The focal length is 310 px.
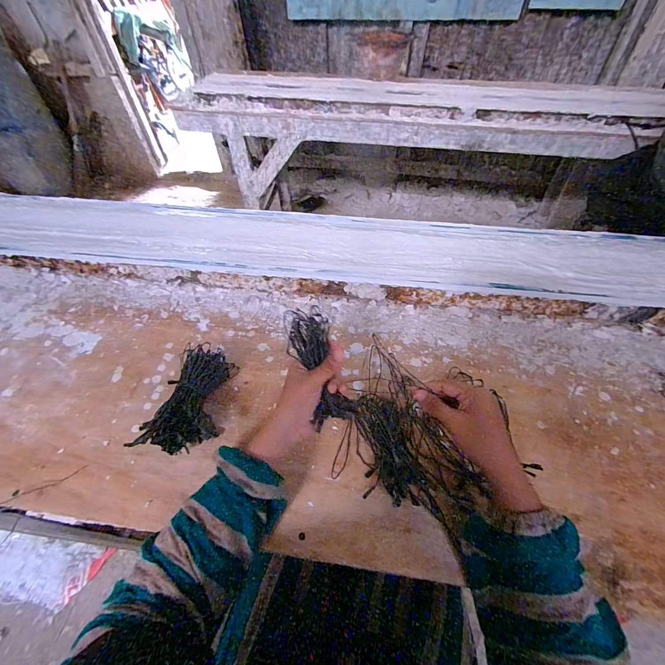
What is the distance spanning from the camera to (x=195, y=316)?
0.562 metres

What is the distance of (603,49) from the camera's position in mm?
1647

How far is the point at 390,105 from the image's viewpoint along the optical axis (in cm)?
117.2

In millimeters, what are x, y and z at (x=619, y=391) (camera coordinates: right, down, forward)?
(431, 89, 471)

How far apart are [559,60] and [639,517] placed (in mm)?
2365

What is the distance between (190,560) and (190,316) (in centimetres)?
38.1

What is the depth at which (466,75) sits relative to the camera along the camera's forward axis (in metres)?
1.811

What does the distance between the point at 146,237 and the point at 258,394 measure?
41.3cm

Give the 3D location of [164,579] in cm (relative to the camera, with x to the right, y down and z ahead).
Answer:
(-15.4, 22.8, 28.8)

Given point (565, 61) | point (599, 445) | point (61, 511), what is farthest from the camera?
point (565, 61)

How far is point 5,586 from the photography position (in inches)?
37.33

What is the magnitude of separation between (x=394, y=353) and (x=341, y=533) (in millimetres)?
265

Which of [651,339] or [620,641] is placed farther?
[651,339]

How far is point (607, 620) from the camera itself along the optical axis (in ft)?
0.939

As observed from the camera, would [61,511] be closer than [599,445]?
Yes

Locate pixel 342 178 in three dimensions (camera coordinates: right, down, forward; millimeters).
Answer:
(73, -1137, 2318)

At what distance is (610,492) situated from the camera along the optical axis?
15.25 inches

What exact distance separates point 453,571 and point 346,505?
0.129 meters

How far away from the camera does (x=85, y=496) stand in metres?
0.385

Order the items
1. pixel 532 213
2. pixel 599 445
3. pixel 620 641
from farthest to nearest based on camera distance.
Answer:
pixel 532 213 > pixel 599 445 > pixel 620 641

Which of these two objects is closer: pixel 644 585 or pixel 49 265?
pixel 644 585

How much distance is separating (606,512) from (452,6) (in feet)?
7.408

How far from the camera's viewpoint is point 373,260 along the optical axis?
1.868ft
